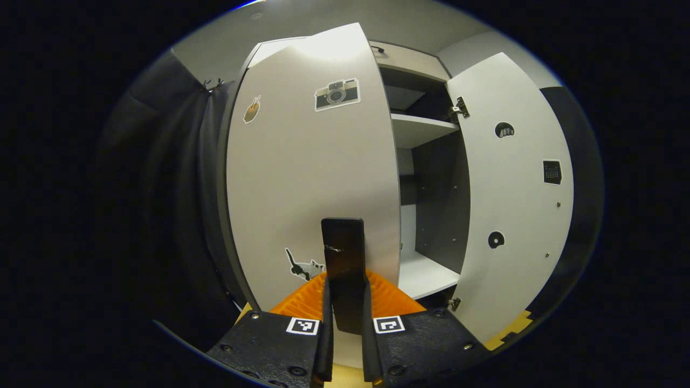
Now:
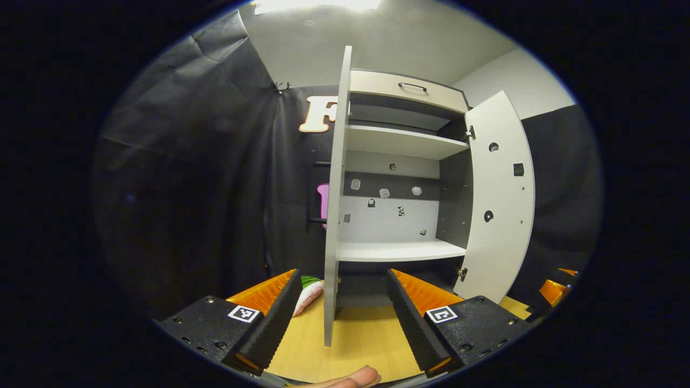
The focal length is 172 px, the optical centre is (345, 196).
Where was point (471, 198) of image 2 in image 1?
[466, 208]
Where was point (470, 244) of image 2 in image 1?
[466, 271]
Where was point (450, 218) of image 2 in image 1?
[433, 229]
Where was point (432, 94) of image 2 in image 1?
[393, 56]
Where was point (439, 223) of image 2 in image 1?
[418, 234]
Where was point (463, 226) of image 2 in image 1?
[454, 244]
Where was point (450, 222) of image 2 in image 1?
[434, 235]
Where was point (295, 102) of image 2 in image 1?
[224, 100]
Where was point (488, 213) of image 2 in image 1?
[496, 236]
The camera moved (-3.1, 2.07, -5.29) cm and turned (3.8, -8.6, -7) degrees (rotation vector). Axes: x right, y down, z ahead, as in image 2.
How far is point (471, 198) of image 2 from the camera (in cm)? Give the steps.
Same point in image 1: (466, 208)
Lens distortion: too large to triangulate
Estimated depth ≈ 12.6 cm
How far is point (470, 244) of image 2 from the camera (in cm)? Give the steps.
Same point in image 1: (466, 271)
Lens distortion: too large to triangulate
Estimated depth ≈ 11.6 cm
